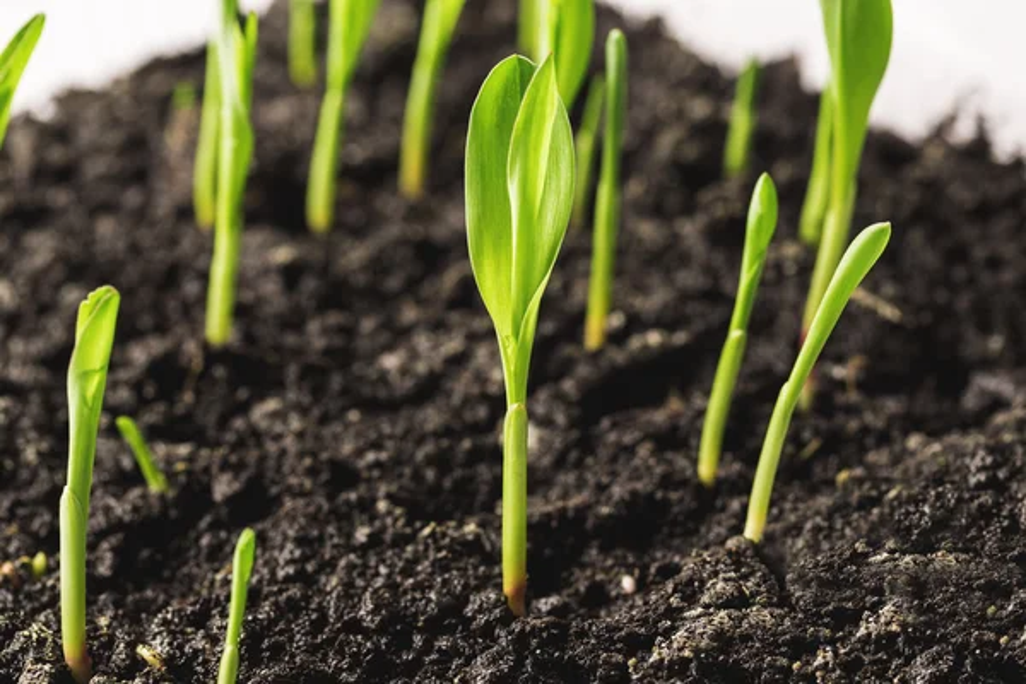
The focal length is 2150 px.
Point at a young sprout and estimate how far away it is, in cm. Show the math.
Location: (518, 252)
Endpoints: (513, 611), (518, 57)
Size in the image = sqrt((518 - 513)^2 + (611 - 57)^2) = 554 px
Actual size ≈ 7.3 cm
Distance from the camera = focal length * actual size / size in the image = 2150 * 7.3 / 554 = 28.3 cm
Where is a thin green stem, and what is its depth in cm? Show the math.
Location: (609, 190)
Endpoints: (595, 347), (619, 33)
Size in the image = sqrt((619 - 595)^2 + (347 - 33)^2) = 315 px
Actual size ≈ 5.2 cm
Distance from the camera = focal length * actual size / size in the image = 2150 * 5.2 / 315 = 35.5 cm
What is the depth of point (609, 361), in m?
0.377
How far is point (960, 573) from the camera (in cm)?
30.4
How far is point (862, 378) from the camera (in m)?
0.378
